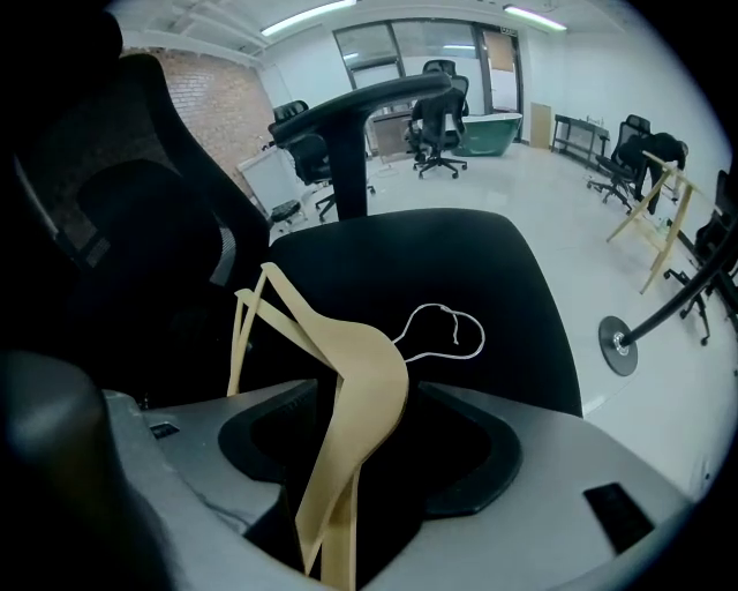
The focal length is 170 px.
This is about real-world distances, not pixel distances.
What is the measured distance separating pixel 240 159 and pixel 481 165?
434.7 cm

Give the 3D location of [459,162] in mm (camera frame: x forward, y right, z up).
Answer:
(2422, 1682, 2293)

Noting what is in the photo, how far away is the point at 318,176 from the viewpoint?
1.679 meters

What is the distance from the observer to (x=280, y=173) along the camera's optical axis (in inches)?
86.80

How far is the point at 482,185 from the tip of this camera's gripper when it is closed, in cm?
323.6

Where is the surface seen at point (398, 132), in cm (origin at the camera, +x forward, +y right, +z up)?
(308.9, 79.5, 362.3)

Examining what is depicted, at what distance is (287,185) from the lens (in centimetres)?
236.4

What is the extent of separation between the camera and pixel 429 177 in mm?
2583

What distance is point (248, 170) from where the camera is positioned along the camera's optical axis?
2080 mm

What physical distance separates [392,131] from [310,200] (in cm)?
252.4

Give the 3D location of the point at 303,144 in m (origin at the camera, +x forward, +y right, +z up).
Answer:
(1.766, -0.743, 1.875)

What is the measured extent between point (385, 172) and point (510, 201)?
2375 mm

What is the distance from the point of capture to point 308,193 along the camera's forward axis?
2987 millimetres

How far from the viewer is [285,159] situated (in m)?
2.129

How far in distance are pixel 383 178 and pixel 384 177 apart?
0.185 feet

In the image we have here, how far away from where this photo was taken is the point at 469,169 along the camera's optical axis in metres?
2.563

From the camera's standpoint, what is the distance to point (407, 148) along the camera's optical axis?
3.376 meters

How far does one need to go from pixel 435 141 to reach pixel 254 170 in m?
2.675

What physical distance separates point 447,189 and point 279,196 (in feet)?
8.571
